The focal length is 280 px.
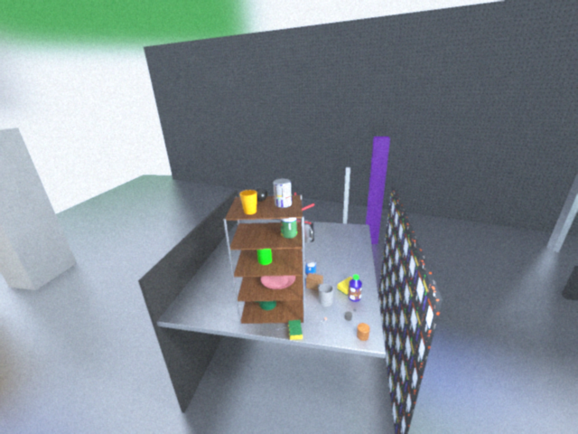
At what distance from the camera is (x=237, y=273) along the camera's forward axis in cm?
126.9

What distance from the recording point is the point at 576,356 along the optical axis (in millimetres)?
1969

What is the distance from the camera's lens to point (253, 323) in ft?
4.507

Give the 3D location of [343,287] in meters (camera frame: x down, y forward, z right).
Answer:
(0.386, 1.543, 0.301)

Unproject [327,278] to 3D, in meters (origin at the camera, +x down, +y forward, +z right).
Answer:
(0.365, 1.675, 0.230)

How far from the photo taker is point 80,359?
209.1 centimetres

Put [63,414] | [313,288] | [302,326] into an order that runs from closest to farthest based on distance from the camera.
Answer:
[302,326] < [313,288] < [63,414]

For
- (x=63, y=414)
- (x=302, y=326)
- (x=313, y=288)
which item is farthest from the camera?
(x=63, y=414)

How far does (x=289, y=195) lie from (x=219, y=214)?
100.5cm

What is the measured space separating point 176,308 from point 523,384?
87.11 inches

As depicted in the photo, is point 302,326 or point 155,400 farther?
point 155,400

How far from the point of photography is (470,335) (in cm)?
215.8

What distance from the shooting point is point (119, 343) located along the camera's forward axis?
221.3 centimetres

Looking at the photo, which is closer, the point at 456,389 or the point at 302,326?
the point at 302,326

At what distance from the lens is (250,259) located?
1.371 meters

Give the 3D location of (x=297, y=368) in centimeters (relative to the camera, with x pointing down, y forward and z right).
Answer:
(106.1, 196.3, 6.0)

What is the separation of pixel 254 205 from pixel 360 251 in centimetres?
103.4

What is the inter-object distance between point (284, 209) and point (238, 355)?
141.7 centimetres

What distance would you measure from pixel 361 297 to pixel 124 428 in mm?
1596

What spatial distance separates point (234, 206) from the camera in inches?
49.03

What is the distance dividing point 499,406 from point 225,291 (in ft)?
5.873

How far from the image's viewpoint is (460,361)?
77.52 inches
